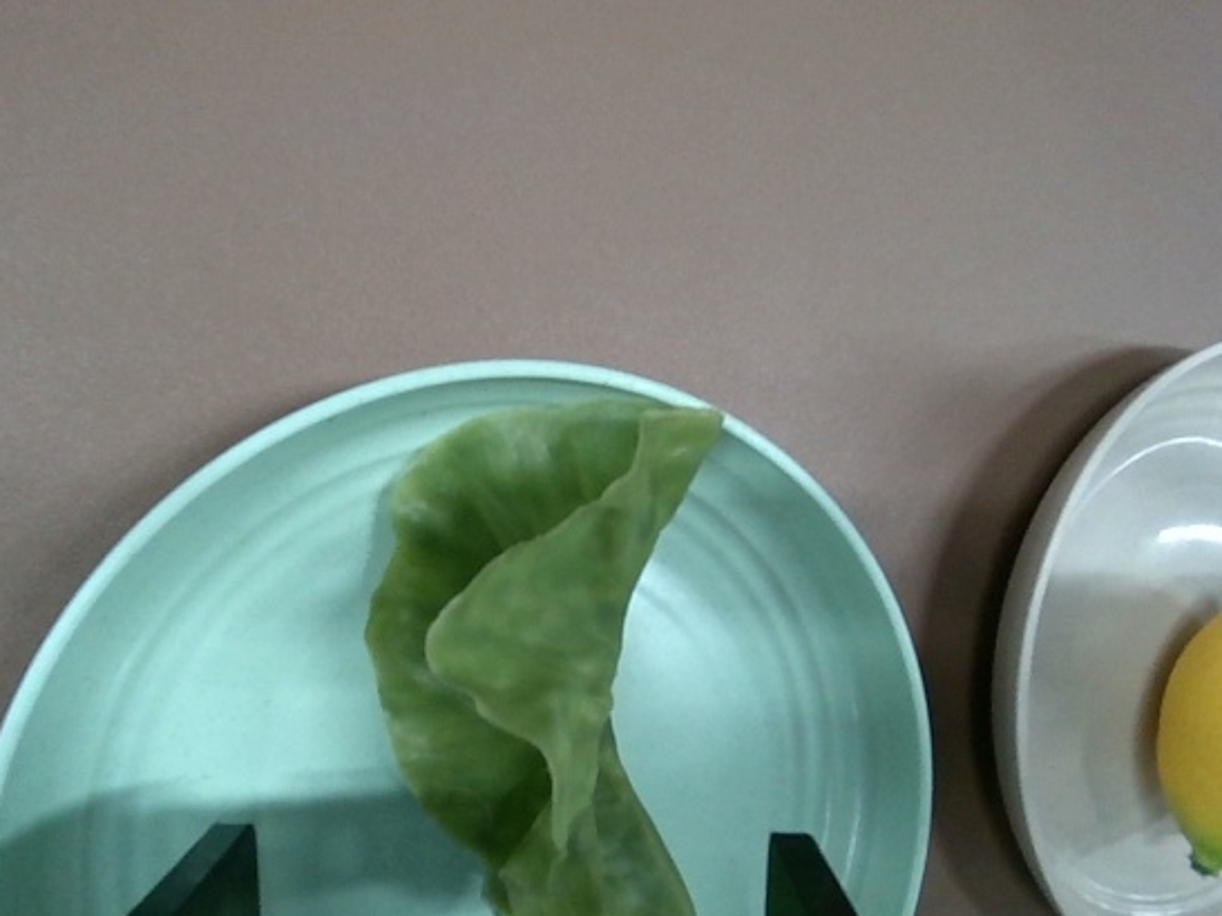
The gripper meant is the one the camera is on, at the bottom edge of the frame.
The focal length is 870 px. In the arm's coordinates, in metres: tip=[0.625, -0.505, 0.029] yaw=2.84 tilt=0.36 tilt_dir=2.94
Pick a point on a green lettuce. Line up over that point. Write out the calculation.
Green lettuce: at (532, 512)
Spot straight below the gripper: (484, 834)
Offset right in the picture ≈ 0.010 m
Offset up in the picture ≈ 0.069 m
Picture right, in the arm's axes = (cos(yaw), sin(yaw)) = (cos(2.84), sin(2.84)) = (-0.955, 0.297)
Picture up, in the arm's axes = (-sin(yaw), cos(yaw)) = (-0.297, -0.955)
Move = offset right × picture right + offset up × picture up = 0.010 × (-0.955, 0.297) + 0.069 × (-0.297, -0.955) = (-0.030, -0.063) m
Goal = tip + move = (0.625, -0.505) + (-0.030, -0.063) = (0.595, -0.568) m
Distance to move = √((-0.030)² + (-0.063)²) = 0.070 m
Lined up to begin with (within 0.02 m)? 0.070 ≥ 0.02, so no
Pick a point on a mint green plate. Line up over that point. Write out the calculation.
Mint green plate: at (195, 693)
Spot straight below the gripper: (484, 834)
Offset right in the picture ≈ -0.057 m
Offset up in the picture ≈ 0.035 m
Picture right, in the arm's axes = (cos(yaw), sin(yaw)) = (cos(2.84), sin(2.84)) = (-0.955, 0.297)
Picture up, in the arm's axes = (-sin(yaw), cos(yaw)) = (-0.297, -0.955)
Move = offset right × picture right + offset up × picture up = -0.057 × (-0.955, 0.297) + 0.035 × (-0.297, -0.955) = (0.044, -0.050) m
Goal = tip + move = (0.625, -0.505) + (0.044, -0.050) = (0.669, -0.555) m
Distance to move = √(0.044² + (-0.050)²) = 0.067 m
Lined up to begin with (within 0.02 m)? 0.067 ≥ 0.02, so no
